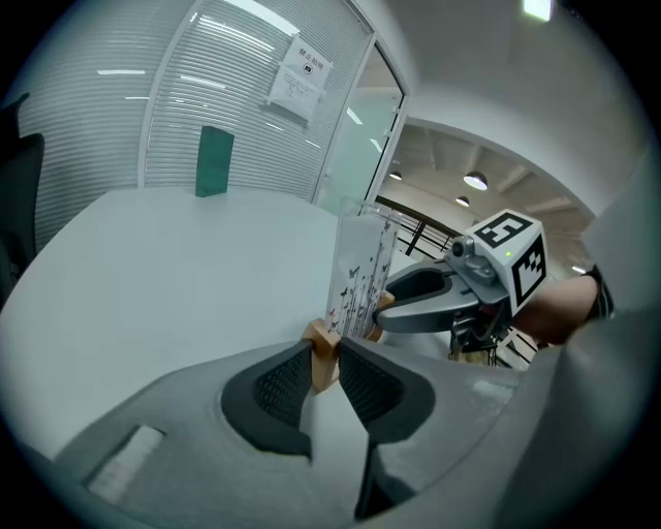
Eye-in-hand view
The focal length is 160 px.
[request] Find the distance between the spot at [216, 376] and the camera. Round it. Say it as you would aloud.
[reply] Five centimetres.
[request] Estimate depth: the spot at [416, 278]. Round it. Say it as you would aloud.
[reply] Nineteen centimetres.
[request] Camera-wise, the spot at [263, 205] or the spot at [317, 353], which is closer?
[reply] The spot at [317, 353].
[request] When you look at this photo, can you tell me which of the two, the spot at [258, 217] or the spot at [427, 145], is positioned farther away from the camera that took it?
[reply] The spot at [427, 145].
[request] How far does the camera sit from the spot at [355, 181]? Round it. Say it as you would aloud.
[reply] One hundred seventy-two centimetres.
